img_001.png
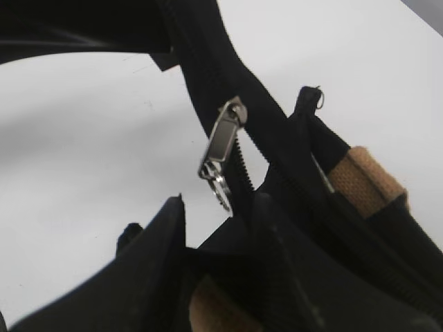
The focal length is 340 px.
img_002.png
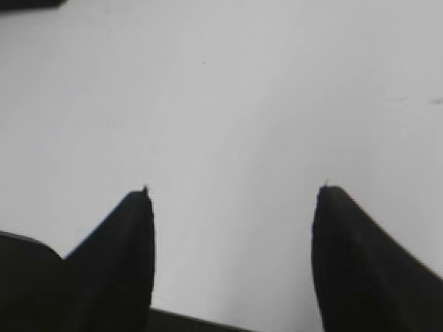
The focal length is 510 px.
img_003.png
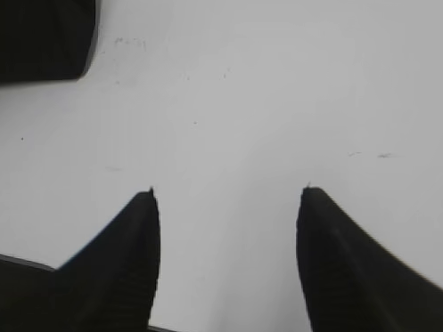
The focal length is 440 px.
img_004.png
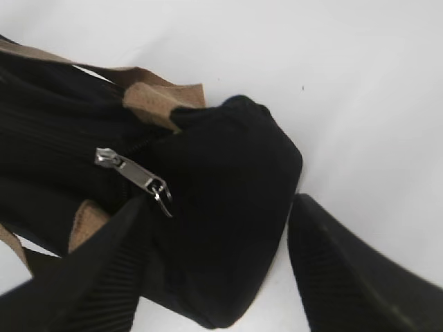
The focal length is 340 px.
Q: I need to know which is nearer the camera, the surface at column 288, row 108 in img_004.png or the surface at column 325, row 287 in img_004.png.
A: Closer: the surface at column 325, row 287 in img_004.png
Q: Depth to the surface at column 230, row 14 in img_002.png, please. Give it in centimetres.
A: The camera is 38.0 cm from the surface at column 230, row 14 in img_002.png.
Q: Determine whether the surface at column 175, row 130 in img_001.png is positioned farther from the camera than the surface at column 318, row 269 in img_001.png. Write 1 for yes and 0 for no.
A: 1
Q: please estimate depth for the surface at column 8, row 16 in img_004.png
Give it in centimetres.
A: It's 43.1 cm away.
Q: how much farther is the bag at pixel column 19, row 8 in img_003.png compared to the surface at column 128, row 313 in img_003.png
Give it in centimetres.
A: Roughly 27.5 cm.
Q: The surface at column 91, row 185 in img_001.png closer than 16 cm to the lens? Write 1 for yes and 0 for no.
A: 0
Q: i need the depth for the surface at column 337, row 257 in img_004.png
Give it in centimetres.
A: Somewhere near 8.1 cm.
